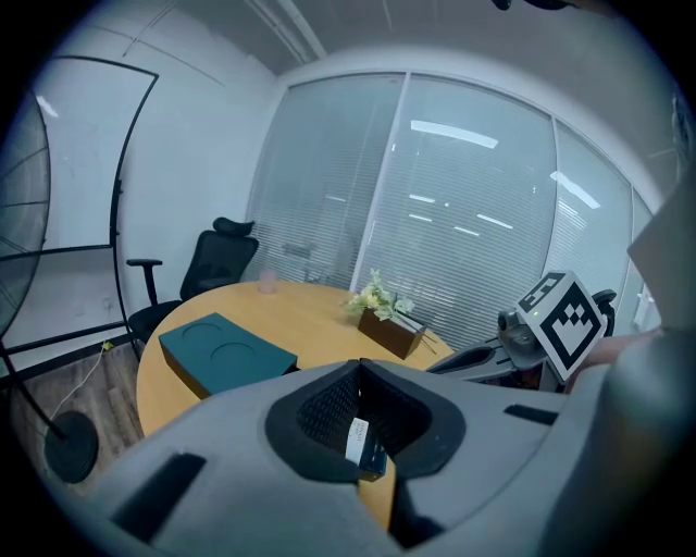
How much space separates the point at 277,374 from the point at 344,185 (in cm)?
102.4

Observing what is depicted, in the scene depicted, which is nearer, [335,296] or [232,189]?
[335,296]

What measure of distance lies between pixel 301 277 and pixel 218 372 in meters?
0.940

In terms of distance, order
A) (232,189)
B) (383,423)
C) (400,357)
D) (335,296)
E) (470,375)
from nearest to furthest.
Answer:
(383,423), (470,375), (400,357), (335,296), (232,189)

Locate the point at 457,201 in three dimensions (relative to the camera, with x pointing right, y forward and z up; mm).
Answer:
(569, 753, 419)

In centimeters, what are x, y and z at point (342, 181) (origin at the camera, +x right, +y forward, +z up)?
(-6.1, 94.0, 61.5)

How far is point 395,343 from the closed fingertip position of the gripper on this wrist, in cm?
42.3

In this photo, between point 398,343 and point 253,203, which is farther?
point 253,203

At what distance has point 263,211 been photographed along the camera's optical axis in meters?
1.143

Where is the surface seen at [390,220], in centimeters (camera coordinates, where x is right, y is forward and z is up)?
(21.9, 87.8, 33.0)

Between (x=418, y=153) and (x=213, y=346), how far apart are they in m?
1.181

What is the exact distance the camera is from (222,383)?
0.179 m

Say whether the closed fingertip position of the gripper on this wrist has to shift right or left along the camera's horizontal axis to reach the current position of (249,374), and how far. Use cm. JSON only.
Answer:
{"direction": "left", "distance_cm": 17.0}

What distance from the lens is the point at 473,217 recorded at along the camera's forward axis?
0.736 m

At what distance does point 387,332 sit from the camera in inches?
19.76

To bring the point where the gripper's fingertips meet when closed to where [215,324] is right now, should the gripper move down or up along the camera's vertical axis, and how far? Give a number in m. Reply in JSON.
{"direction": "down", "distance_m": 0.045}

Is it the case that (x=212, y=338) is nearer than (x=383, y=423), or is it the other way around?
(x=383, y=423)

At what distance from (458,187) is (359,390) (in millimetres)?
1035

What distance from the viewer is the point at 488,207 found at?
699 millimetres

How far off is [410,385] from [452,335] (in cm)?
100.4

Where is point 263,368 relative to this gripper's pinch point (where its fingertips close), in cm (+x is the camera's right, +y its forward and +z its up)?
(-15.6, 12.8, -9.7)

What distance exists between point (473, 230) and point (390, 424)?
0.988 m

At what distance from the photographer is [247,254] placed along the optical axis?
3.379 ft

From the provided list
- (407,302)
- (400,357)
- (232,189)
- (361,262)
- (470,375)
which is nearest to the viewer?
(470,375)

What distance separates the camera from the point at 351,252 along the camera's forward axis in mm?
984

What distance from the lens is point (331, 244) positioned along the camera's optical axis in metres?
1.015

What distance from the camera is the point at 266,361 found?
0.254m
